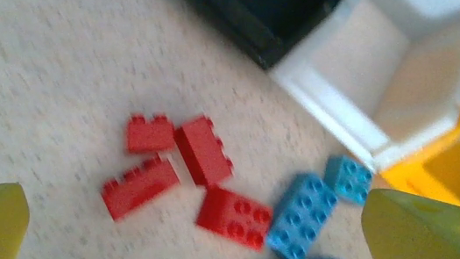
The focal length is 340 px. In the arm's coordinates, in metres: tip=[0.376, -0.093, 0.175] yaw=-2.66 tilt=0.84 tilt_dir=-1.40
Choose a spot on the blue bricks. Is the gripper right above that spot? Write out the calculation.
Blue bricks: pixel (301, 216)
Going straight down, the gripper lands at: (127, 197)
Error right in the image ≈ 0.131 m
Error up in the image ≈ -0.014 m
Image right, in the arm's axes = (cos(yaw), sin(yaw)) = (cos(-2.66), sin(-2.66)) = (-0.886, -0.463)
Image up, in the arm's axes = (-sin(yaw), cos(yaw)) = (0.463, -0.886)
Move = error right · image right + error up · image up = 0.131 · (-0.886, -0.463) + (-0.014) · (0.463, -0.886) = (-0.123, -0.048) m
Target = tip + move = (0.376, -0.093) + (-0.123, -0.048) = (0.253, -0.141) m
Length of the move = √((-0.123)² + (-0.048)²) = 0.132 m
Lined up (within 0.02 m)? 0.132 ≥ 0.02, so no
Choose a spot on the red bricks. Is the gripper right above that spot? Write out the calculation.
Red bricks: pixel (202, 150)
Going straight down, the gripper lands at: (127, 197)
Error right in the image ≈ 0.050 m
Error up in the image ≈ 0.030 m
Image right, in the arm's axes = (cos(yaw), sin(yaw)) = (cos(-2.66), sin(-2.66)) = (-0.886, -0.463)
Image up, in the arm's axes = (-sin(yaw), cos(yaw)) = (0.463, -0.886)
Move = error right · image right + error up · image up = 0.050 · (-0.886, -0.463) + 0.030 · (0.463, -0.886) = (-0.030, -0.050) m
Target = tip + move = (0.376, -0.093) + (-0.030, -0.050) = (0.346, -0.143) m
Length of the move = √((-0.030)² + (-0.050)²) = 0.058 m
Lined up (within 0.02 m)? 0.058 ≥ 0.02, so no
